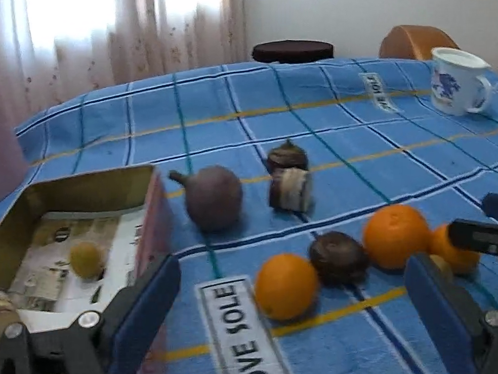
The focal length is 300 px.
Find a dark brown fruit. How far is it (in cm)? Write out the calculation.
Position in the image: (340, 256)
Edges: (325, 232), (353, 285)
Span in the image = √((353 − 325)² + (285 − 232)²) = 60 px
Real span ≈ 3.9 cm
Depth = focal length × real span / span in the image = 300 × 3.9 / 60 = 19.5 cm
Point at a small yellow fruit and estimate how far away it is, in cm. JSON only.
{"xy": [85, 259], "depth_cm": 17.6}
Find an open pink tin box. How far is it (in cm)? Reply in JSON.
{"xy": [53, 191], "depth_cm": 21.7}
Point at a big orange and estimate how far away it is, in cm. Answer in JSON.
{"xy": [394, 238], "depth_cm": 18.2}
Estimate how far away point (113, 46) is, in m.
1.138
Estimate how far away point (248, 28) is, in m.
2.439
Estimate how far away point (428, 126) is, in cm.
39.8
